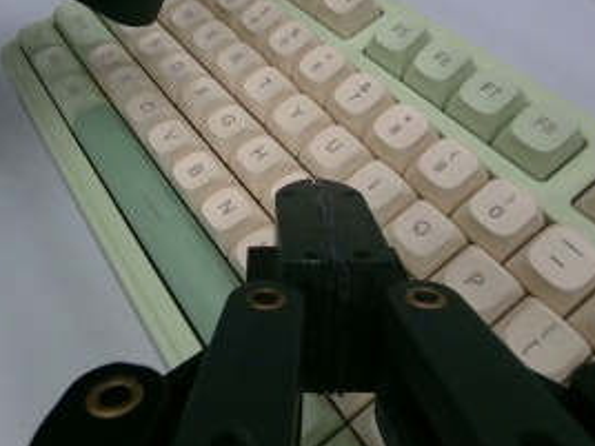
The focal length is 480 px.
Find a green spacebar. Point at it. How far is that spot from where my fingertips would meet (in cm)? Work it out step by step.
Where the fingertips would meet: at (310, 216), depth ≈ 11.2 cm
Green spacebar: at (198, 276), depth ≈ 13.9 cm
Ahead = object depth - fingertip depth = 13.9 - 11.2 = 2.7 cm
Right of the fingertips ≈ -3.0 cm
Down from the fingertips ≈ 1.9 cm
Distance = sqrt(ahead^2 + right^2 + down^2) = sqrt(2.7^2 + (-3.0)^2 + 1.9^2) = 4.5 cm
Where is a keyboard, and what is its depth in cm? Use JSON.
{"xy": [291, 80], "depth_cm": 17.7}
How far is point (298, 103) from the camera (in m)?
0.164
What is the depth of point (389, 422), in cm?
6.9
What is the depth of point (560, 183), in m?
0.135
